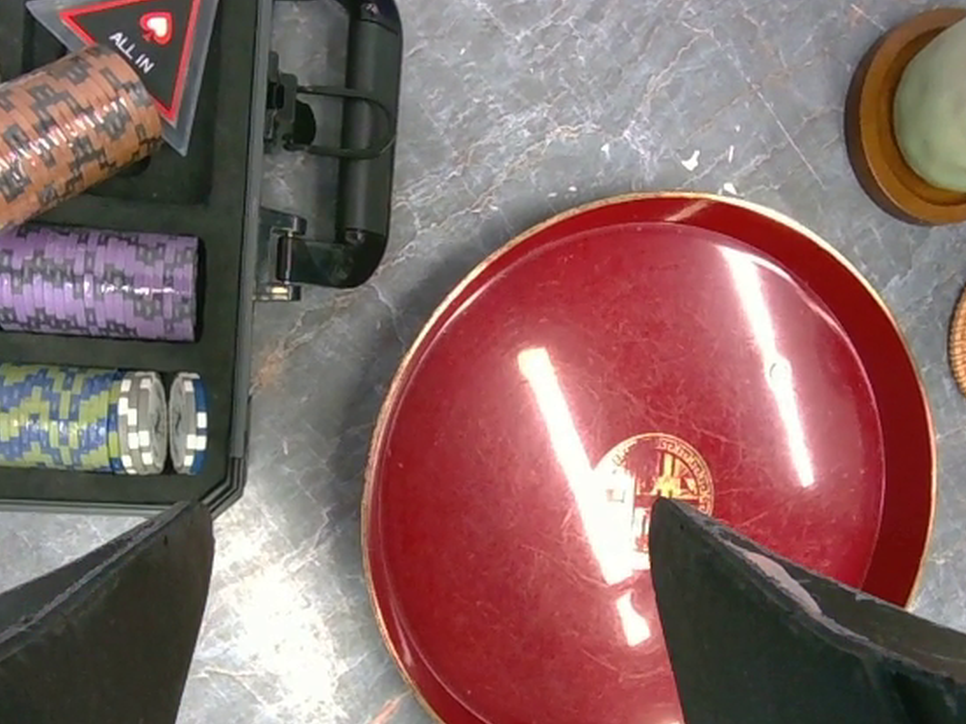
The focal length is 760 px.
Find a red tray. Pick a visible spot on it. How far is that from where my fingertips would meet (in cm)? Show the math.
Where the fingertips would meet: at (425, 516), depth ≈ 14.9 cm
Red tray: at (658, 356), depth ≈ 38.3 cm
Forward = object depth − fingertip depth = 38.3 − 14.9 = 23.4 cm
Right of the fingertips ≈ 11.4 cm
Down from the fingertips ≈ -5.1 cm
Total distance = √(forward² + right² + down²) = √(23.4² + 11.4² + (-5.1)²) = 26.5 cm
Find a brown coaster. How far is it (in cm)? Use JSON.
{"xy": [917, 200], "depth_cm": 39.4}
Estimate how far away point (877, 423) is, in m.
0.410
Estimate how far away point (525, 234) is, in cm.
33.8
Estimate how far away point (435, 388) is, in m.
0.360
